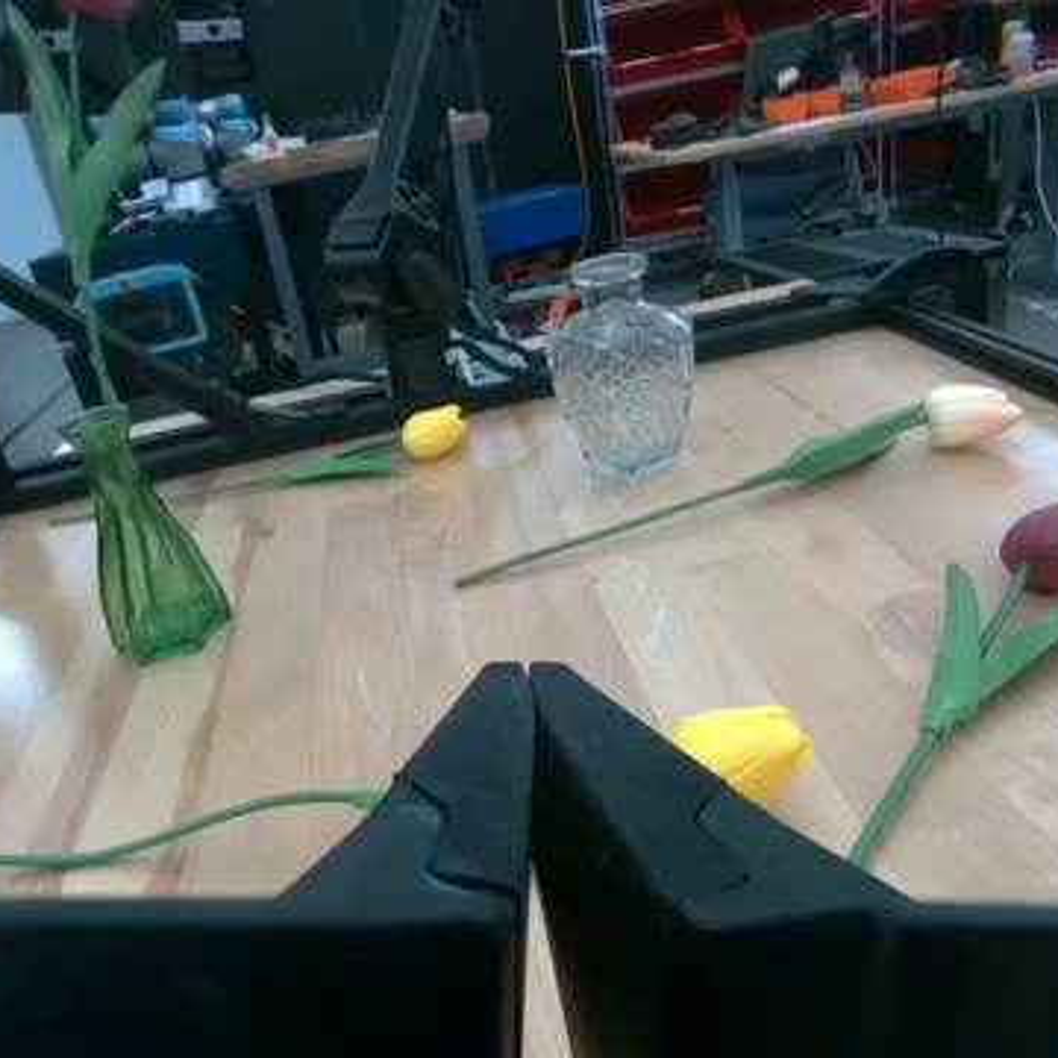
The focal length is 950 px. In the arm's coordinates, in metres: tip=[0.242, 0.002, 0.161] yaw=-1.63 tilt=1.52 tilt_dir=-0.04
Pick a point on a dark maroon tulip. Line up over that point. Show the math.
Dark maroon tulip: at (1056, 539)
Going straight down, the gripper lands: below the picture
Offset right in the picture ≈ 0.214 m
Offset up in the picture ≈ 0.262 m
Picture right, in the arm's axes = (cos(yaw), sin(yaw)) = (cos(-1.63), sin(-1.63)) = (-0.059, -0.998)
Picture up, in the arm's axes = (-sin(yaw), cos(yaw)) = (0.998, -0.059)
Move = offset right · picture right + offset up · picture up = 0.214 · (-0.059, -0.998) + 0.262 · (0.998, -0.059) = (0.249, -0.229) m
Target = tip + move = (0.242, 0.002) + (0.249, -0.229) = (0.491, -0.227) m
Length of the move = √(0.249² + (-0.229)²) = 0.338 m
Lined up before moving (within 0.02 m)? 0.338 ≥ 0.02, so no
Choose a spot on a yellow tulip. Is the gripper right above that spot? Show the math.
Yellow tulip: at (747, 745)
Going straight down, the gripper lands: below the picture
Offset right in the picture ≈ 0.058 m
Offset up in the picture ≈ 0.159 m
Picture right, in the arm's axes = (cos(yaw), sin(yaw)) = (cos(-1.63), sin(-1.63)) = (-0.059, -0.998)
Picture up, in the arm's axes = (-sin(yaw), cos(yaw)) = (0.998, -0.059)
Move = offset right · picture right + offset up · picture up = 0.058 · (-0.059, -0.998) + 0.159 · (0.998, -0.059) = (0.155, -0.067) m
Target = tip + move = (0.242, 0.002) + (0.155, -0.067) = (0.397, -0.065) m
Length of the move = √(0.155² + (-0.067)²) = 0.169 m
Lined up (within 0.02 m)? 0.169 ≥ 0.02, so no
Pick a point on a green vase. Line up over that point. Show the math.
Green vase: at (160, 589)
Going straight down, the gripper lands: below the picture
Offset right in the picture ≈ -0.192 m
Offset up in the picture ≈ 0.347 m
Picture right, in the arm's axes = (cos(yaw), sin(yaw)) = (cos(-1.63), sin(-1.63)) = (-0.059, -0.998)
Picture up, in the arm's axes = (-sin(yaw), cos(yaw)) = (0.998, -0.059)
Move = offset right · picture right + offset up · picture up = -0.192 · (-0.059, -0.998) + 0.347 · (0.998, -0.059) = (0.358, 0.171) m
Target = tip + move = (0.242, 0.002) + (0.358, 0.171) = (0.600, 0.173) m
Length of the move = √(0.358² + 0.171²) = 0.397 m
Lined up before moving (within 0.02 m)? 0.397 ≥ 0.02, so no
